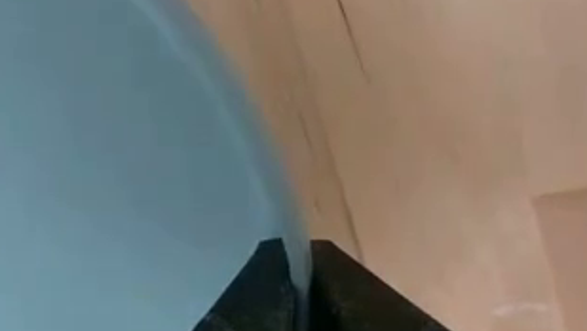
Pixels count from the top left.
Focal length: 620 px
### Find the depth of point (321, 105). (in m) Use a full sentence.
In camera coordinates, point (321, 105) has a depth of 0.172m.

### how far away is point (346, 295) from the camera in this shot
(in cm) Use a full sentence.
The estimated depth of point (346, 295) from the camera is 8.2cm.

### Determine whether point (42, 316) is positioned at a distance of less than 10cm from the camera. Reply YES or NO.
NO

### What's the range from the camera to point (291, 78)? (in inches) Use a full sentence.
The estimated depth of point (291, 78) from the camera is 6.8in.

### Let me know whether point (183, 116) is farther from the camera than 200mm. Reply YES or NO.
NO

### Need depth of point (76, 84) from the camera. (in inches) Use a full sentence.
Point (76, 84) lies at roughly 4.2in from the camera.

